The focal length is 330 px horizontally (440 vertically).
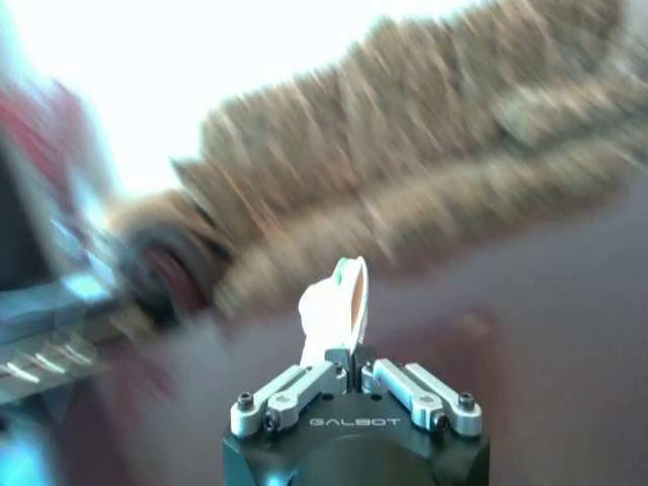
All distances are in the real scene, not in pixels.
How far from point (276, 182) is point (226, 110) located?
14.13 inches

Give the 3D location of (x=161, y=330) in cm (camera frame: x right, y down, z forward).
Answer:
(-57.3, 21.2, 113.8)

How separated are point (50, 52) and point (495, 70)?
2309mm

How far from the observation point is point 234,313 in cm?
102.0

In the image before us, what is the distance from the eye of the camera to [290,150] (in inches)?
61.07

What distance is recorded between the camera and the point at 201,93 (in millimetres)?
1817

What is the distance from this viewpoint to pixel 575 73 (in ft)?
4.679

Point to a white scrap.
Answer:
[334, 309]

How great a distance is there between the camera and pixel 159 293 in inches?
42.72

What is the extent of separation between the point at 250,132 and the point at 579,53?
1495mm

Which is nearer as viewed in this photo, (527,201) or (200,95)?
(527,201)

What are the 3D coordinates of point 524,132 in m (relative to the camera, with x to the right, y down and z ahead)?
(0.728, -0.322, 1.197)

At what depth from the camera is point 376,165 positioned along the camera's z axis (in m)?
1.530

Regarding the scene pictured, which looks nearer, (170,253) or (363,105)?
(170,253)

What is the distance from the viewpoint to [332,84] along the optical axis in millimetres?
1560

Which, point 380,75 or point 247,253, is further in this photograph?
point 380,75

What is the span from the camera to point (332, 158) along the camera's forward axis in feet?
5.081

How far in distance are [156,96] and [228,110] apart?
1.841 feet
